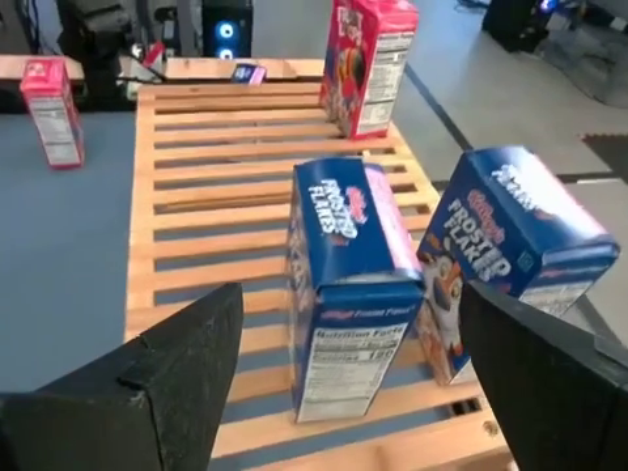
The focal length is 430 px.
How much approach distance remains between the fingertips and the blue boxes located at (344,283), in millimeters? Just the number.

34

